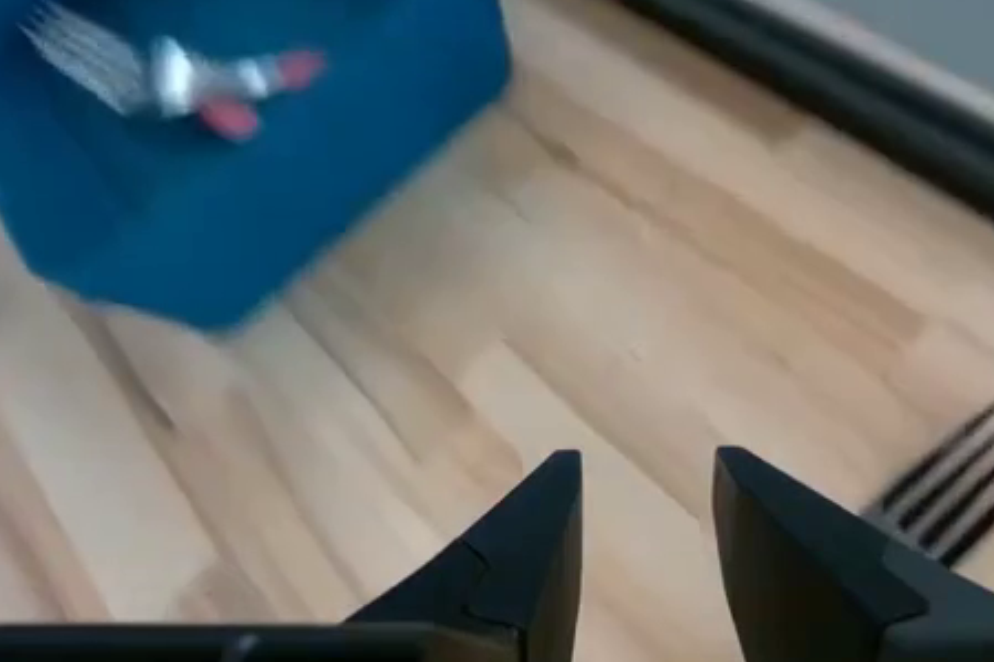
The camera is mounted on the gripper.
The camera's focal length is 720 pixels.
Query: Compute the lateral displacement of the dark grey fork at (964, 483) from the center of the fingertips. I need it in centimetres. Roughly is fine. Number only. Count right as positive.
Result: 9
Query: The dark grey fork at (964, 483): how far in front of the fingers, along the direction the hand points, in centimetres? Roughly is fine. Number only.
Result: 8
